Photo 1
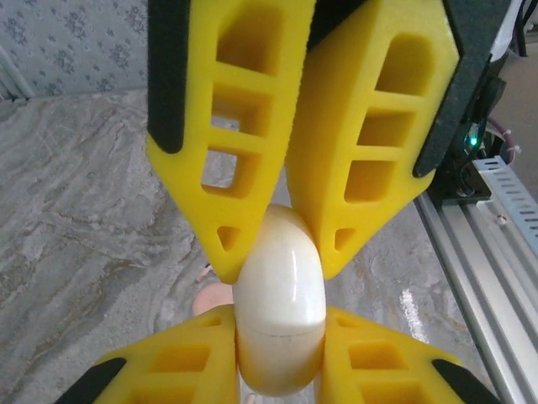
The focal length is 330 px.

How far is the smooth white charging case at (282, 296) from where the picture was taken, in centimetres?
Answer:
6.7
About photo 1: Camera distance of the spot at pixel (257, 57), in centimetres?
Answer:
6.4
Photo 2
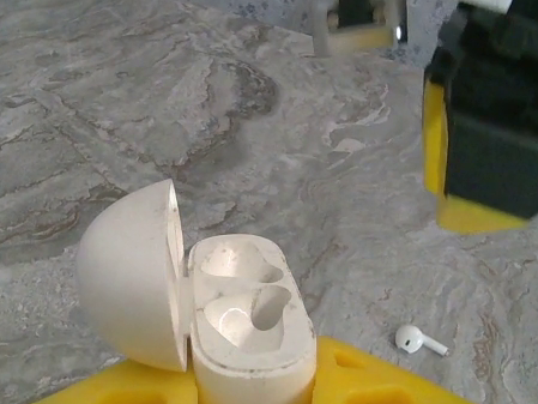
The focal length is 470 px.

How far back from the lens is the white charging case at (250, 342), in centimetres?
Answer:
7.5
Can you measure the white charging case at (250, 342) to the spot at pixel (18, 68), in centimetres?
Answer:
45.8
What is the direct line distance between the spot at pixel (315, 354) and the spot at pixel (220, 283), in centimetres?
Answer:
2.1
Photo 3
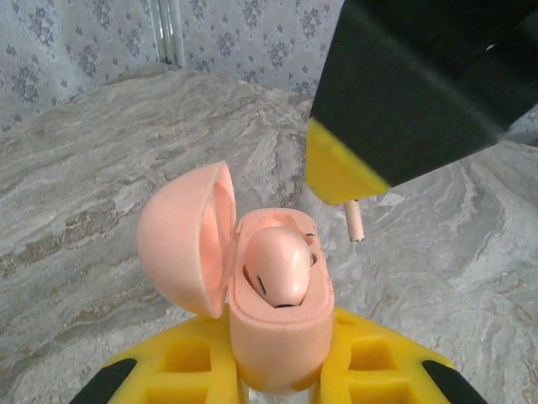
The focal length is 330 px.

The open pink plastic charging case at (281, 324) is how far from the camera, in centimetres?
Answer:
5.5
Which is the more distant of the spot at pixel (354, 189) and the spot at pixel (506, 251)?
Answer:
spot at pixel (506, 251)
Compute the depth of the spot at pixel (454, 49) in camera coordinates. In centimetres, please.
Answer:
8.5
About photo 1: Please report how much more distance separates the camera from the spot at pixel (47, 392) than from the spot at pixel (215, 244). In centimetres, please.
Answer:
22.2
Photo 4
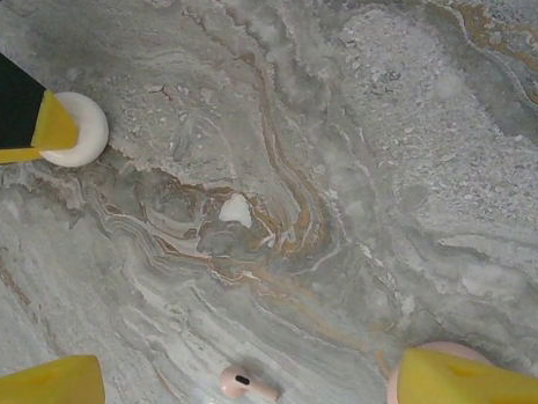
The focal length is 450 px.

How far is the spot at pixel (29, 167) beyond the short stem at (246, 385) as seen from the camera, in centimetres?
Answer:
11.0
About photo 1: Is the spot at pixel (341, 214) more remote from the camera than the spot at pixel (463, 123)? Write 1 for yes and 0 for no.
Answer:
0
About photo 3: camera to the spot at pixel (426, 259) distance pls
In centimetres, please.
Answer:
31.6
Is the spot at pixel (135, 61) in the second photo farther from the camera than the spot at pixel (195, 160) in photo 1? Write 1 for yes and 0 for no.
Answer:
1
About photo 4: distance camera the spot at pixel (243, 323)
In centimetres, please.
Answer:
25.0
